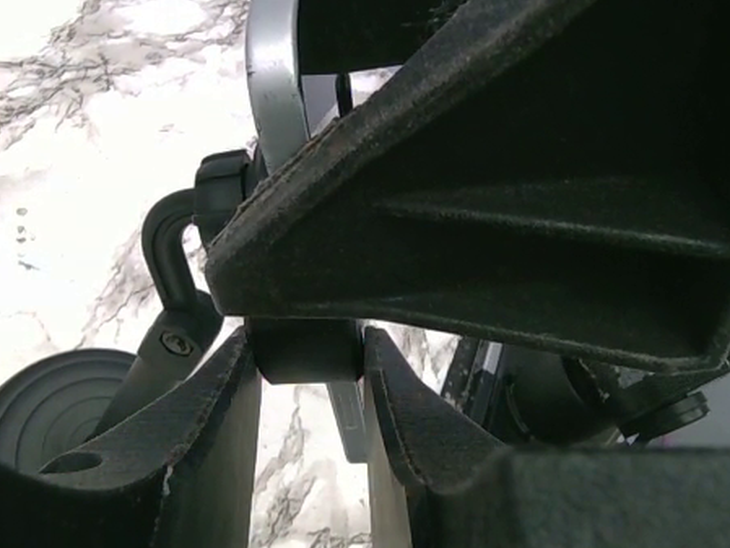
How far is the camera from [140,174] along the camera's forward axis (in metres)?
0.403

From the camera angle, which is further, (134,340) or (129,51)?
(129,51)

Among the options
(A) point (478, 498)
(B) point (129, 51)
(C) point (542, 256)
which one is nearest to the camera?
(A) point (478, 498)

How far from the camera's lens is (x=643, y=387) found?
35.0 centimetres

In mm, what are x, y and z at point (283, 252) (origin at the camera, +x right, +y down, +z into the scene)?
(-13, -3, 98)

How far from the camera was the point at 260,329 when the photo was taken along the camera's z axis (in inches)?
5.08

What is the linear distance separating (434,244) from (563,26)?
38 mm

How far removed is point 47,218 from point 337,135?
31.7cm

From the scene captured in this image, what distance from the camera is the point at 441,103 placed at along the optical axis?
3.05 inches

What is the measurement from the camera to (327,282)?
10.3 centimetres

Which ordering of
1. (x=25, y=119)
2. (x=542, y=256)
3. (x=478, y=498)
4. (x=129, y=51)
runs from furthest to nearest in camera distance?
(x=129, y=51) → (x=25, y=119) → (x=542, y=256) → (x=478, y=498)

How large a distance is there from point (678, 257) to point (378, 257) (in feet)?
0.142

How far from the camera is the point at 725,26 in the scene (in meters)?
0.068

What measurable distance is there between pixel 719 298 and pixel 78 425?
0.904 feet

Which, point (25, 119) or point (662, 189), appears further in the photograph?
point (25, 119)

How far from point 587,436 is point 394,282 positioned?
0.363 meters

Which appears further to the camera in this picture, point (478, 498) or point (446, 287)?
point (446, 287)

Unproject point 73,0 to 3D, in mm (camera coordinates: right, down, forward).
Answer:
(-216, -203, 457)

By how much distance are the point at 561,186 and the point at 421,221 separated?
0.020 meters

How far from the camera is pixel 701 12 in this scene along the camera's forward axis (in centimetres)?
6.6

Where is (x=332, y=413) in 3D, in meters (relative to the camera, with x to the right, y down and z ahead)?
(-0.020, 0.083, 0.380)

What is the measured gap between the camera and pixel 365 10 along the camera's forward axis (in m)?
0.154

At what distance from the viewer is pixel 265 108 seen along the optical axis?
0.304ft
